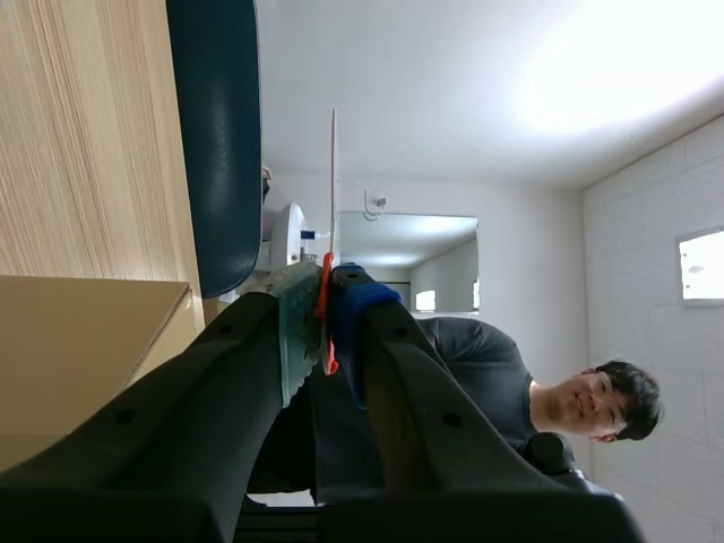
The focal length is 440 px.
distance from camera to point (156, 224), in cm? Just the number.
43.0
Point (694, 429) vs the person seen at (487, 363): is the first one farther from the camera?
Yes
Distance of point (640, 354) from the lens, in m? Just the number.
2.230
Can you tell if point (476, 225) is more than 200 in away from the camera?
No
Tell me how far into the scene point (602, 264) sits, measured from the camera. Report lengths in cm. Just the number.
255.1
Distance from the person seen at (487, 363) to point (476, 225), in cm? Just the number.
168.4
